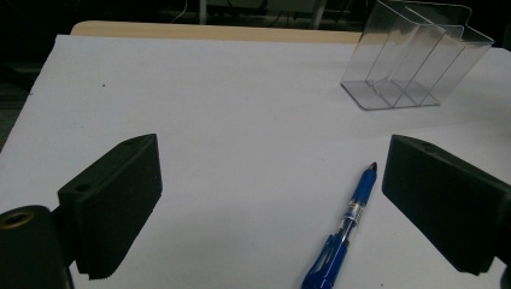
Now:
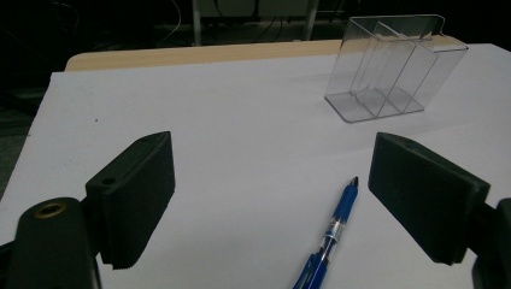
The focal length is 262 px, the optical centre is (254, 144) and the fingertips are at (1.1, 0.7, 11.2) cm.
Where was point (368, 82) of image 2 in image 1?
[386, 72]
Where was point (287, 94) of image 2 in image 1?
[302, 78]
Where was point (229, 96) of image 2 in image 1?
[243, 75]
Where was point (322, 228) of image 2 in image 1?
[340, 211]
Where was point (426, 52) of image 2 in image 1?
[453, 41]
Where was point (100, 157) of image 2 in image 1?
[107, 122]
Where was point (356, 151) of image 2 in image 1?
[372, 138]
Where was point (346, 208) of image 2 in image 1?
[365, 192]
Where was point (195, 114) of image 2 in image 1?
[208, 90]
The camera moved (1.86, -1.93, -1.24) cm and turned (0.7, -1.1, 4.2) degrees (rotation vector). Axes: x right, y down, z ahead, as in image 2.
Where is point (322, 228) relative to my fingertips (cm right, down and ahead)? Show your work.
In image 1: (340, 211)
Lens distortion: small
Without the rotation = (340, 211) rotated by (-0.7, 1.1, -4.2) degrees = (351, 208)
Shift in x = 351 - 322 = 29 px
Pixels from centre = 351 - 254 = 97 px
Depth = (focal length * move right - pixels from centre * move ahead) / shift = (262 * 1.86 - 97 * (-1.24)) / 29 = (487.32 - (-120.28)) / 29 = 607.6 / 29 = 21.0 cm
Right of the camera = (x - centre x) * depth / focal length = (322 - 254) * 21.0 / 262 = 5.5 cm
Down from the camera = (y - centre y) * depth / focal length = (228 - 144) * 21.0 / 262 = 6.7 cm
Offset = (right, down, depth) - fingertips = (5.5, 6.7, 21.0) - (1.1, 0.7, 11.2) = (4.4, 6.0, 9.8) cm
Between the fingers? no
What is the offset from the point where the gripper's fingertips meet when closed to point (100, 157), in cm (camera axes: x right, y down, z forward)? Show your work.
In image 1: (107, 122)
Lens distortion: small
Without the rotation = (107, 122) rotated by (-0.7, 1.1, -4.2) degrees = (113, 136)
Shift in y = 136 - 157 = -21 px
Pixels from centre = 136 - 144 = -8 px
Depth = (focal length * move down - pixels from centre * move ahead) / shift = (262 * (-1.93) - (-8) * (-1.24)) / (-21) = (-505.66 - 9.92) / (-21) = -515.58 / (-21) = 24.6 cm
Right of the camera = (x - centre x) * depth / focal length = (100 - 254) * 24.6 / 262 = -14.5 cm
Down from the camera = (y - centre y) * depth / focal length = (157 - 144) * 24.6 / 262 = 1.2 cm
Offset = (right, down, depth) - fingertips = (-14.5, 1.2, 24.6) - (1.1, 0.7, 11.2) = (-15.6, 0.5, 13.4) cm
Between the fingers? no
